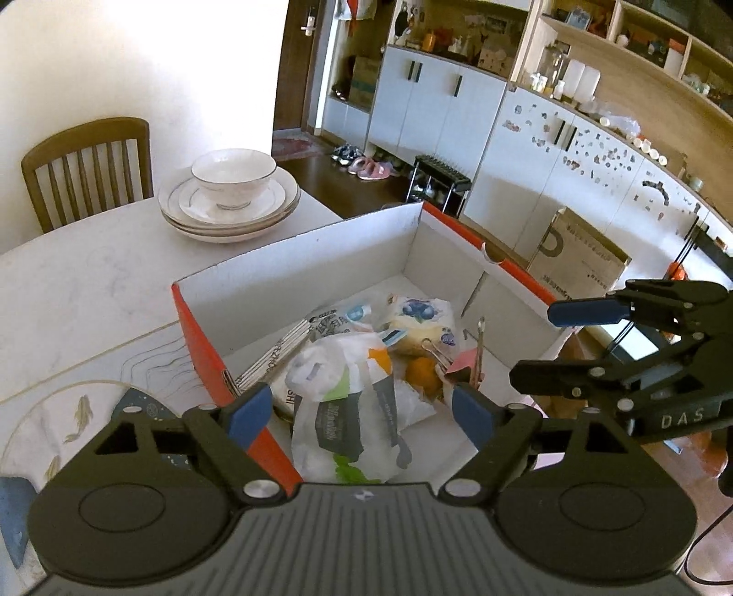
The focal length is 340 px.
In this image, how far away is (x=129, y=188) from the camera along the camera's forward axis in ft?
2.862

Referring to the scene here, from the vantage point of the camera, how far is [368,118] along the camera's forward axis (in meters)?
2.378

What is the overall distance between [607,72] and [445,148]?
1.174m

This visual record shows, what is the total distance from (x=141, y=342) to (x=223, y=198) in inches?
8.06

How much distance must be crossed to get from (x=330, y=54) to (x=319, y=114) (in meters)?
0.590

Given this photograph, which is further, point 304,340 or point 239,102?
point 239,102

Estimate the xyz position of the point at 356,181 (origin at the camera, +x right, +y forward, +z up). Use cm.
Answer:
(-4.5, 232.0, 86.8)

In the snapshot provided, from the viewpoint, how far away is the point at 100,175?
79.4cm

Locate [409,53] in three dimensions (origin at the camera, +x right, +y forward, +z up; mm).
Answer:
(313, 1837, 1680)

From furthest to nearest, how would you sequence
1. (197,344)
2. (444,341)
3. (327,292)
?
(327,292) > (444,341) > (197,344)

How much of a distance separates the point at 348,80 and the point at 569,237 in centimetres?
215.4

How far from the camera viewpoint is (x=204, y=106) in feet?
3.065

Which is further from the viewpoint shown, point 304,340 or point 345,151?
point 345,151

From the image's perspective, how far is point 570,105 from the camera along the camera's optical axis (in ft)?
4.493

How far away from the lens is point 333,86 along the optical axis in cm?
256.0

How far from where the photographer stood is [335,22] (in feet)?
6.959

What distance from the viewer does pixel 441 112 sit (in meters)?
1.872

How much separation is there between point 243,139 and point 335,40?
77.28 inches

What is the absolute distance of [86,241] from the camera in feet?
1.238

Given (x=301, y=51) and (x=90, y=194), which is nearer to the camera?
(x=90, y=194)

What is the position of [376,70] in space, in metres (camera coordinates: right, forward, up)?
(0.102, 2.115, 1.735)

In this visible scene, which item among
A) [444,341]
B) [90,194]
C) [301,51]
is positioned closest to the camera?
[444,341]

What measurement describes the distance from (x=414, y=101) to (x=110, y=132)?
6.162ft
